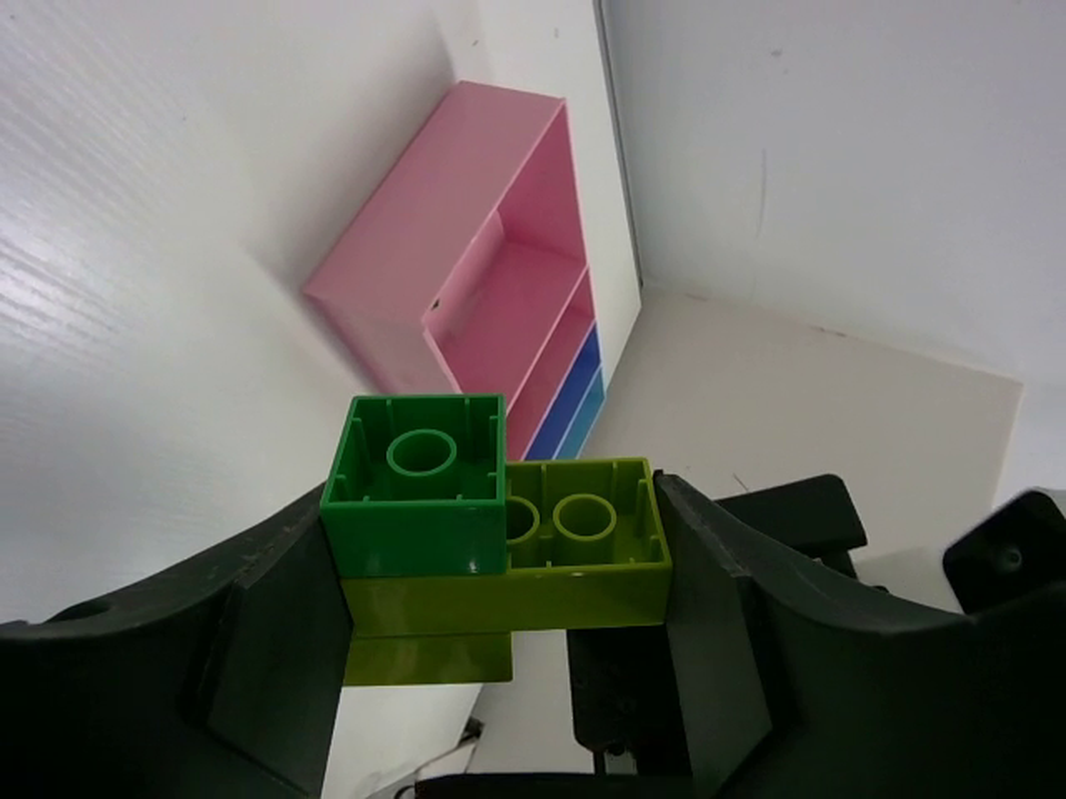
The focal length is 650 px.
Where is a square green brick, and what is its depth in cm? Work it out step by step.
Pixel: (412, 500)
Edges: (413, 397), (413, 575)
Apparent span = 575 - 397 = 178 px
Physical span: about 3.7 cm
Distance from the camera = focal length * physical span / apparent span = 650 * 3.7 / 178 = 13.5 cm
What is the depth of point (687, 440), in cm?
99.3
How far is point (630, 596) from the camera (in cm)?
12.8
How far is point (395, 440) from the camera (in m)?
0.131
